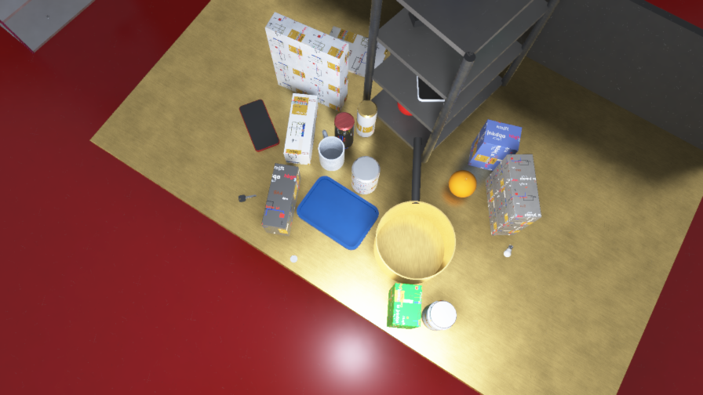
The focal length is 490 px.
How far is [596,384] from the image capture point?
123.7 cm

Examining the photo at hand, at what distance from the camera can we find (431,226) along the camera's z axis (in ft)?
4.406

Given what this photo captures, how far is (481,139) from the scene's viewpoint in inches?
50.64

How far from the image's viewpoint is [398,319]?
111.3cm

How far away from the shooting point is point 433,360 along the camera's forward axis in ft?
4.085

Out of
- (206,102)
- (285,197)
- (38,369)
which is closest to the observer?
(285,197)

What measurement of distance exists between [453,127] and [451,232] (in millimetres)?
345

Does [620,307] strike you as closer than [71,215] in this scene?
Yes

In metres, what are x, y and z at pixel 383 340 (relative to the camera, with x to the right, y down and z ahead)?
(0.138, 0.624, 2.140)

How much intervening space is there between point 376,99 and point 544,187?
0.543 meters

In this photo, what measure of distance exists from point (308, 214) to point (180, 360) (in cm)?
116.9

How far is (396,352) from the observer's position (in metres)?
2.127

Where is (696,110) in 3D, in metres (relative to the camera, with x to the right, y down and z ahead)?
(0.930, -0.234, 1.325)

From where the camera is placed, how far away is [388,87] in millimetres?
1264

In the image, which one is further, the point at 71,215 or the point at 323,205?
the point at 71,215

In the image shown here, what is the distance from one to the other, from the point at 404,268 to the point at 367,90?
19.34 inches

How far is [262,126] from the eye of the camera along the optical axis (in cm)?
141.4
